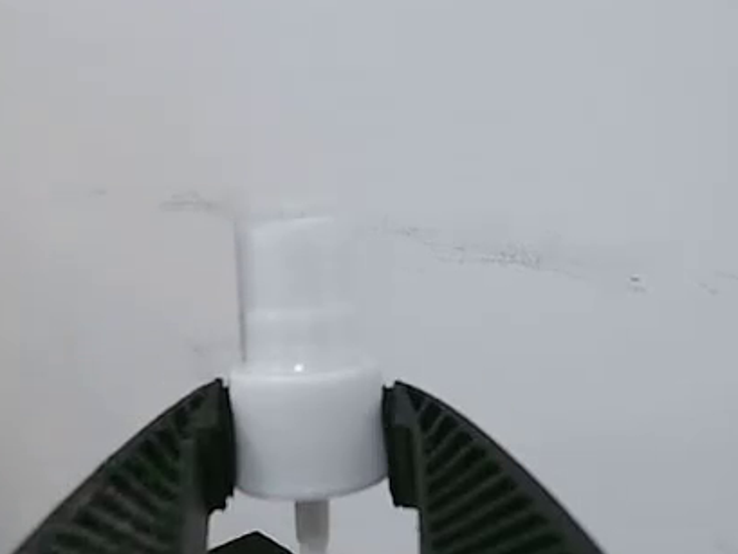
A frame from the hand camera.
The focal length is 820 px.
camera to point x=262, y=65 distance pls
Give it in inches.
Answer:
21.7in
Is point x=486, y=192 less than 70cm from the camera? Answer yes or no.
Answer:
yes
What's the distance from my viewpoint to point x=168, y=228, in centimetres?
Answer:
64.2cm
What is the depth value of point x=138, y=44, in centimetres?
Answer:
63.5cm
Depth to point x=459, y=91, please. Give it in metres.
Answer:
0.456m
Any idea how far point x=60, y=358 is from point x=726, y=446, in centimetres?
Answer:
60.4cm
